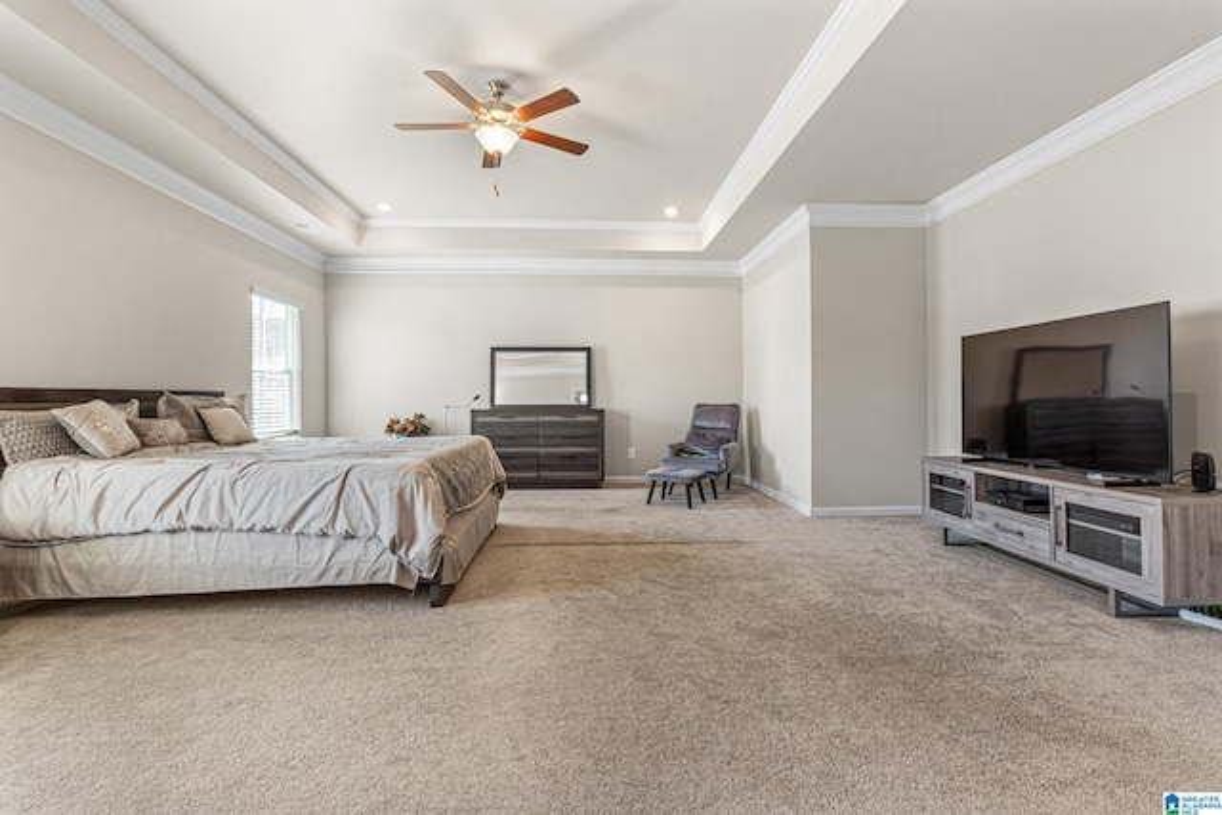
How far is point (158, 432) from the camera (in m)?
3.381
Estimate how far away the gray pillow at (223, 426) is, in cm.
390.6
